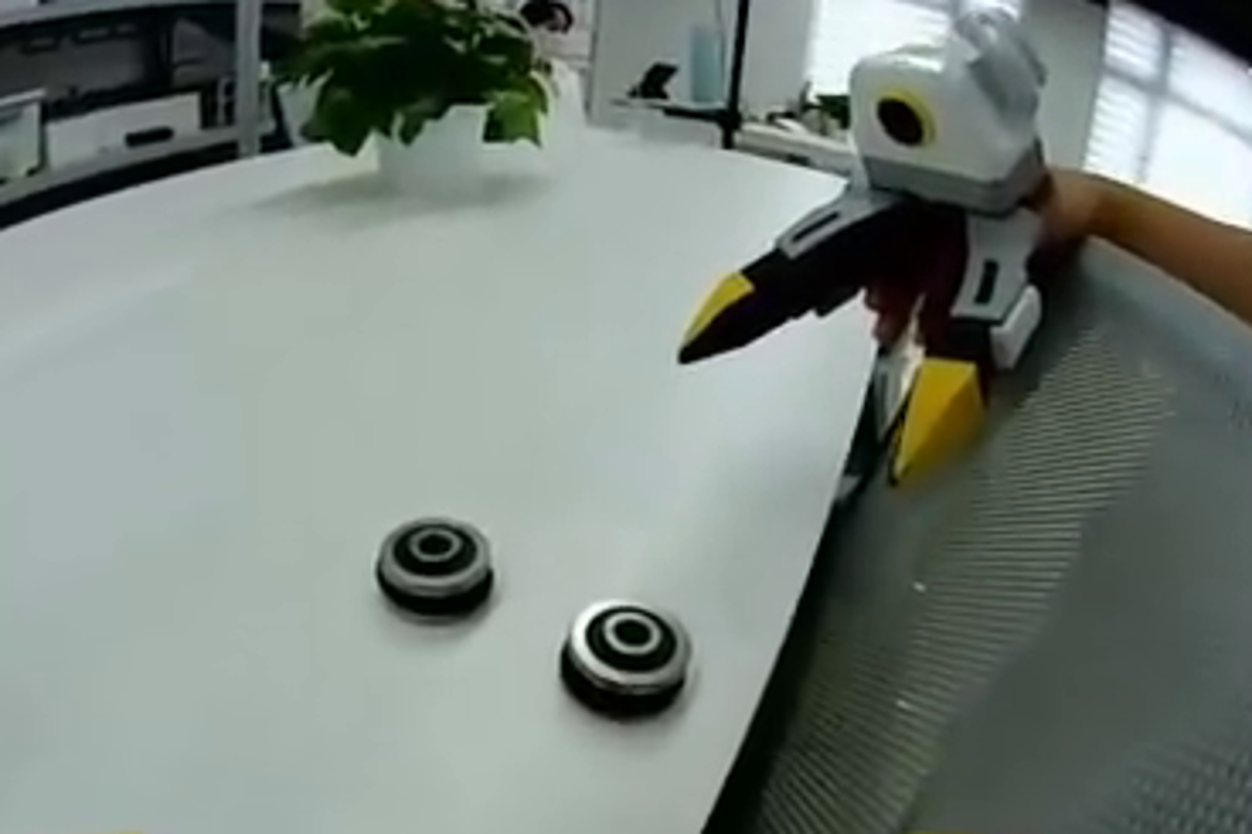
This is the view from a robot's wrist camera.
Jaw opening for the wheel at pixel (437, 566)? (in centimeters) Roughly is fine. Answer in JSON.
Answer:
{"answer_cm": 4}
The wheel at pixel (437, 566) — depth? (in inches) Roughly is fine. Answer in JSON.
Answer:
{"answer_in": 10}
